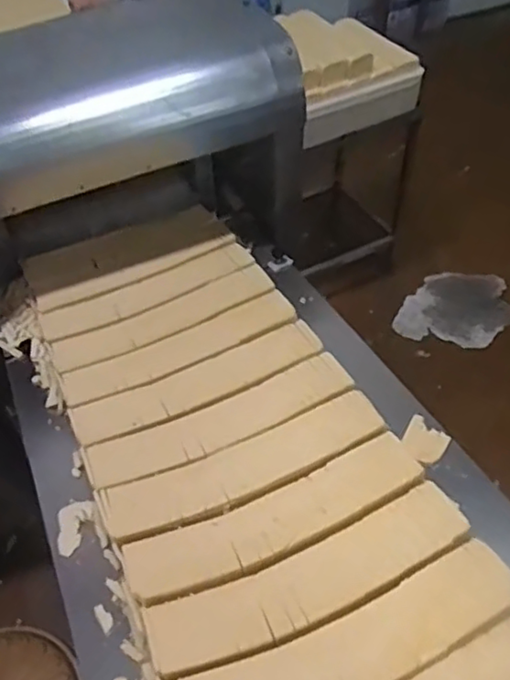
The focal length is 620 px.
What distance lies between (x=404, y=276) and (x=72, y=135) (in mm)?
1772

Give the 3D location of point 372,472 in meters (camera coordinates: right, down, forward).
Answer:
(0.139, 0.160, 0.738)

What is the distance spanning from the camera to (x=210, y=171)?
1.277m

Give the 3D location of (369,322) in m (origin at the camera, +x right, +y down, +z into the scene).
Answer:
(0.412, -0.053, 2.321)

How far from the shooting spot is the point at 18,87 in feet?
3.867

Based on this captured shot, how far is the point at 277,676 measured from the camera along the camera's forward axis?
56.6cm

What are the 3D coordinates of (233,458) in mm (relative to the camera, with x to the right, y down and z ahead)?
(-28, 153, 784)

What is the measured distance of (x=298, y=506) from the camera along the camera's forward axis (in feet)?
2.342

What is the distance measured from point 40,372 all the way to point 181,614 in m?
0.545

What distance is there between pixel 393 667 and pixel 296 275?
2.439 ft

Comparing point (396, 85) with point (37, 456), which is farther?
point (396, 85)

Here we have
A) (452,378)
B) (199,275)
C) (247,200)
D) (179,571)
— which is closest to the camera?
(179,571)

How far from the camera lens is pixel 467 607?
0.601 m

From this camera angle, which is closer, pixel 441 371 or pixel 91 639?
pixel 91 639

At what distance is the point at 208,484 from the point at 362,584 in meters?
0.222

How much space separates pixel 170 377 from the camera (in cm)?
92.0

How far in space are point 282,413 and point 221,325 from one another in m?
0.226

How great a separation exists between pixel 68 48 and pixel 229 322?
2.074ft

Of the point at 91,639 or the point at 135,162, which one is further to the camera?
the point at 135,162

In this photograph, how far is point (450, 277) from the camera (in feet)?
7.805

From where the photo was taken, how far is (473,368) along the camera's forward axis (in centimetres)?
221.5

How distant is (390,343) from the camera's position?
2.275 meters

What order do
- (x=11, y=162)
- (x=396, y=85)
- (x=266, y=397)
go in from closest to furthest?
1. (x=266, y=397)
2. (x=11, y=162)
3. (x=396, y=85)
